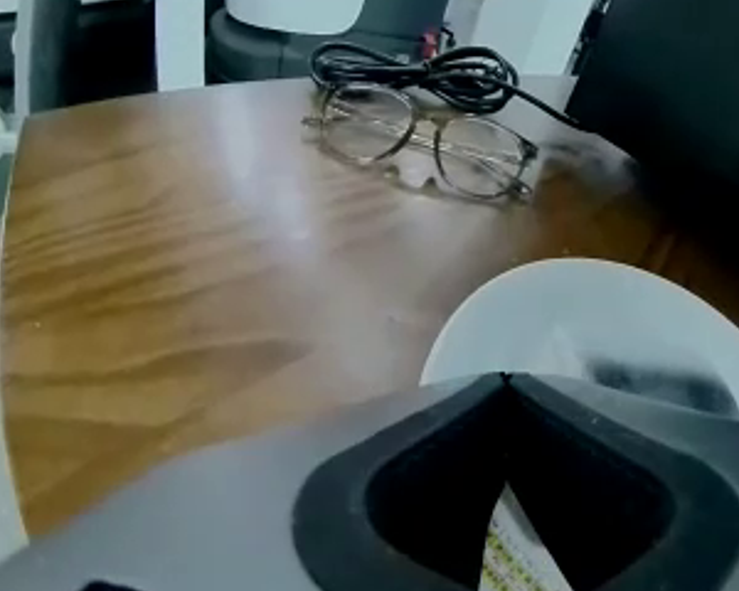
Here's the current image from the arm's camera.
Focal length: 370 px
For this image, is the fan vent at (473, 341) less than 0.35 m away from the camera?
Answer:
I can't find the fan vent in this picture.
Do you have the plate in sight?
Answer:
Yes
